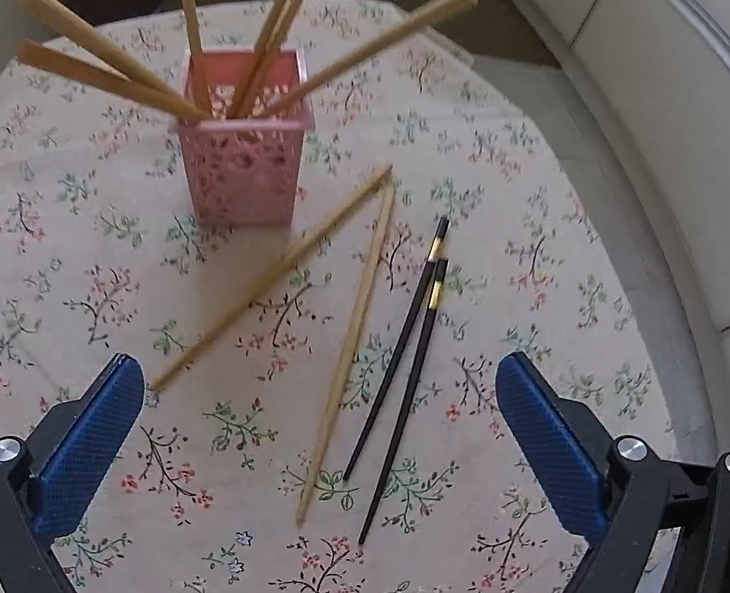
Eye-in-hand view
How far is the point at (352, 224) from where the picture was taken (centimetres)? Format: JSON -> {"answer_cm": 31.2}
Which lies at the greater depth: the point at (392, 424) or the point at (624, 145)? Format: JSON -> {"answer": "point at (624, 145)"}
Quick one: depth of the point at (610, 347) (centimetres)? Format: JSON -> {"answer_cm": 32.1}
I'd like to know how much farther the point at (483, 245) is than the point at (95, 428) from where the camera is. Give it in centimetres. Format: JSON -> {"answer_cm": 25.2}
